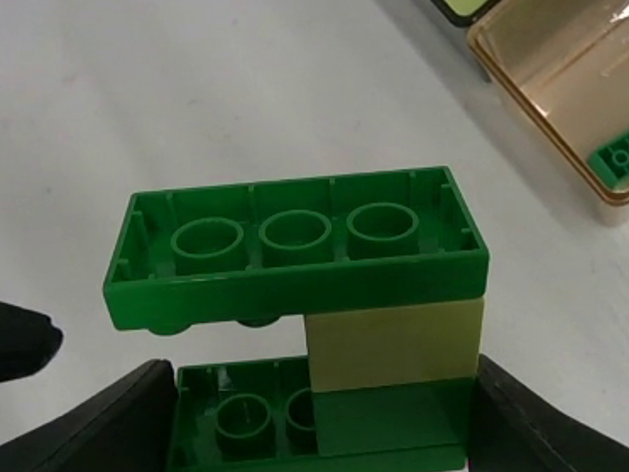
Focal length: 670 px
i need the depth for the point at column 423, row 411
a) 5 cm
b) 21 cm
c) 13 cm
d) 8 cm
c
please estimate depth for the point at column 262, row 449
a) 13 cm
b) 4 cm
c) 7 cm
a
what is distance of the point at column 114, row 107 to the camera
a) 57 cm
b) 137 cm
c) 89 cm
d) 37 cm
d
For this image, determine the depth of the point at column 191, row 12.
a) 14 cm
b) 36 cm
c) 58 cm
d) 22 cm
b
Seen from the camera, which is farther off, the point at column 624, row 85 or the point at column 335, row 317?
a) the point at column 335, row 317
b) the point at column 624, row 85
b
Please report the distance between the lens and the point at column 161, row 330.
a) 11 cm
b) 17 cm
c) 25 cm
a
